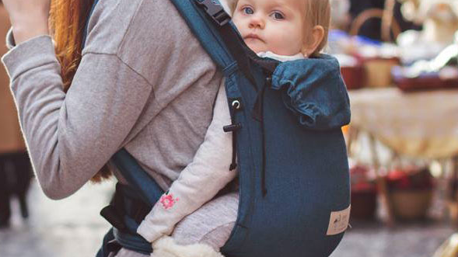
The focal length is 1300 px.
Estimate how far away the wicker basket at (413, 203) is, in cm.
850.0
